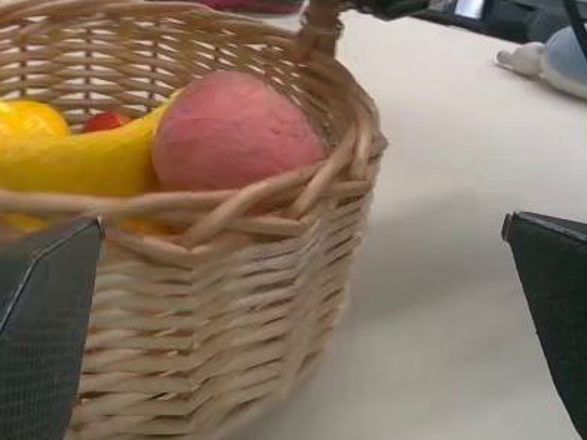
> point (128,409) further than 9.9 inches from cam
Nope.
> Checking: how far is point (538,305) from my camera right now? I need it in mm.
96 millimetres.
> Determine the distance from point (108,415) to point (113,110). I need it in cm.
18.3 centimetres.
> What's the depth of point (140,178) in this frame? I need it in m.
0.214 metres.
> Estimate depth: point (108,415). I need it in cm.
18.1 centimetres.
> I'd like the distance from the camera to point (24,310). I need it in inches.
2.6 inches.
